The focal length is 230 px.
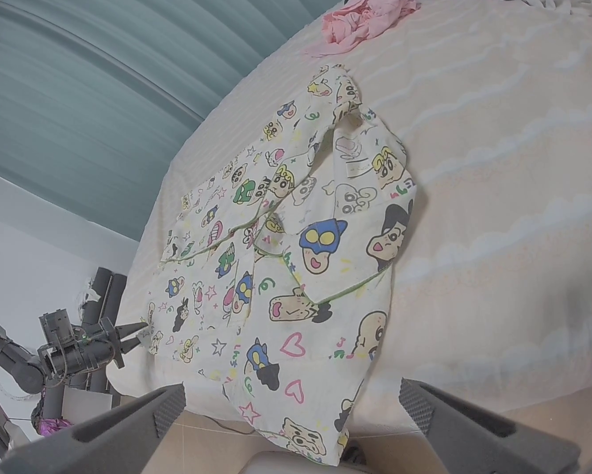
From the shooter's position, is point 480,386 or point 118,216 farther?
point 118,216

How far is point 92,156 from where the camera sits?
144.2 centimetres

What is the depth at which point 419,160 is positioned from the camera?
20.0 cm

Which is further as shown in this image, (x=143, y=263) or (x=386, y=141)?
(x=143, y=263)

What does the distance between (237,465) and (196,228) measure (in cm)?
87.0

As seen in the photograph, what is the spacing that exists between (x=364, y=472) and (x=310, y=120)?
56.0cm

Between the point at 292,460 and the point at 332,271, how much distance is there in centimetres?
41.8

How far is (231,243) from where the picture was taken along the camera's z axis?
34.7 centimetres

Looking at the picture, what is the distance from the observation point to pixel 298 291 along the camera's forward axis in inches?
8.11

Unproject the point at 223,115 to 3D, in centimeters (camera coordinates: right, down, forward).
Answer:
(-32.0, -55.7, 96.0)

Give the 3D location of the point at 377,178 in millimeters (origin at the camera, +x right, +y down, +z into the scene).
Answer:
(72, -52, 198)

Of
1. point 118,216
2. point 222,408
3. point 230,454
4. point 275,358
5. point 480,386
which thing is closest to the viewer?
point 480,386

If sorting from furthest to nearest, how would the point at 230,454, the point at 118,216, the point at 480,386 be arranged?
the point at 118,216, the point at 230,454, the point at 480,386

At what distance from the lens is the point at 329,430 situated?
0.143m

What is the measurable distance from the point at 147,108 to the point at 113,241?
4.910ft

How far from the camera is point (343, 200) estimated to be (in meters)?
0.215

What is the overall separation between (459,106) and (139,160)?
206.5cm

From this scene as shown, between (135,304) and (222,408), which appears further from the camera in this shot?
(135,304)

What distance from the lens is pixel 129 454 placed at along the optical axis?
0.123 ft

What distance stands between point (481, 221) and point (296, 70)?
2.151 ft

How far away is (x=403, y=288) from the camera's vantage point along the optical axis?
158 mm

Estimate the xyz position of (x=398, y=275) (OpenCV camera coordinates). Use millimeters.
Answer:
(78, 28, 165)

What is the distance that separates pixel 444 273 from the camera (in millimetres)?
144
